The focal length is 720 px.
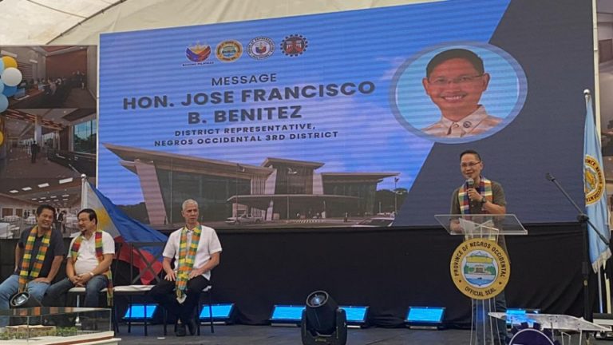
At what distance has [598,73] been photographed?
5.85 metres

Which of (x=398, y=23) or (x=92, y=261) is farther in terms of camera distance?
(x=398, y=23)

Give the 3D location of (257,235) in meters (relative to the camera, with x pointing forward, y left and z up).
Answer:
(6.39, 0.43, -0.56)

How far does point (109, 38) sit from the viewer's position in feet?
24.0

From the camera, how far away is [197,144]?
6875mm

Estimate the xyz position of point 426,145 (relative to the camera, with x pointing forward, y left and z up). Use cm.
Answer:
(621, -103, 23)

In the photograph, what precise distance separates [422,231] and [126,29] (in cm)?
410

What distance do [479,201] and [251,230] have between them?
2834 mm

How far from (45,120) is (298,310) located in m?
3.40

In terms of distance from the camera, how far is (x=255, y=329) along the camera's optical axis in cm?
591

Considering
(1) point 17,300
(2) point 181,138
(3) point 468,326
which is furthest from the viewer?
(2) point 181,138

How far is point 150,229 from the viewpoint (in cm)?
663

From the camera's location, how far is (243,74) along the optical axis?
22.5 feet

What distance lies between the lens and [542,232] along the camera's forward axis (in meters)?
5.64

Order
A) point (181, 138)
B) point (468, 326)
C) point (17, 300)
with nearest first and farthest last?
1. point (17, 300)
2. point (468, 326)
3. point (181, 138)

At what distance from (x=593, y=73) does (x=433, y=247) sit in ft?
6.22

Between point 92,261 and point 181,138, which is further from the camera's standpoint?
point 181,138

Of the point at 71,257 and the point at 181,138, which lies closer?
the point at 71,257

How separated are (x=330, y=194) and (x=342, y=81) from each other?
3.36 feet

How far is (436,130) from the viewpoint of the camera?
20.4 ft

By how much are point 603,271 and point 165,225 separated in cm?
384

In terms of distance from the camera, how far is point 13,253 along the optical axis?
689 centimetres

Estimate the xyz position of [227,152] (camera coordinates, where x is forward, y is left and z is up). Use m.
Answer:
(6.80, 0.74, 0.18)
